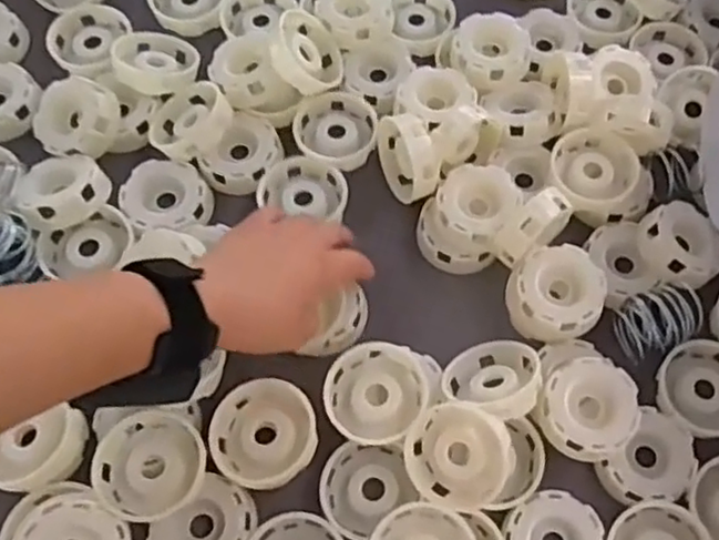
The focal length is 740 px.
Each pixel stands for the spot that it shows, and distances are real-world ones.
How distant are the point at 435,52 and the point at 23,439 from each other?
427mm

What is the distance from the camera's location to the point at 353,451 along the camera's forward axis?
19.73 inches

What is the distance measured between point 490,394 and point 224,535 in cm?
18.8

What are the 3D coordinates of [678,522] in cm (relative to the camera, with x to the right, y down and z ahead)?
(20.7, 16.3, 45.4)

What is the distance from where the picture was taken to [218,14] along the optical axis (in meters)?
0.67

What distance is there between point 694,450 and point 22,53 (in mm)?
641

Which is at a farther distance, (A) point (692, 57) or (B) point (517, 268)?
(A) point (692, 57)

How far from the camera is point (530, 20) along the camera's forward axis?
2.066 ft

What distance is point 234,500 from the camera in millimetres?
475

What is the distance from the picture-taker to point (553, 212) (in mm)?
504

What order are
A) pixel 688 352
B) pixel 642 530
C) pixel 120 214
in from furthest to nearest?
pixel 120 214
pixel 688 352
pixel 642 530

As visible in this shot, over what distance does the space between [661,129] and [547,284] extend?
0.16 m

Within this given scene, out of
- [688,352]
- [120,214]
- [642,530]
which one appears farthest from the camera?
[120,214]

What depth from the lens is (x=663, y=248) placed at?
0.51 m

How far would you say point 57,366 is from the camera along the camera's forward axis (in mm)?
354

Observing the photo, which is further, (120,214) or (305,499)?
(120,214)

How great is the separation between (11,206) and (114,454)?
0.699ft

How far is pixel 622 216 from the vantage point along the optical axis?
54.6cm

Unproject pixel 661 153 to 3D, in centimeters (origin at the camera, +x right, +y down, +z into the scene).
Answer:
(23.7, -9.0, 55.5)

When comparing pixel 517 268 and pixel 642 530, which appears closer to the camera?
pixel 642 530

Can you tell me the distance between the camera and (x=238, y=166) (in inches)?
23.31

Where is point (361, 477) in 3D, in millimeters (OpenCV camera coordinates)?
(4, 135, 481)

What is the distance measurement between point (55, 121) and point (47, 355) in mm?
339
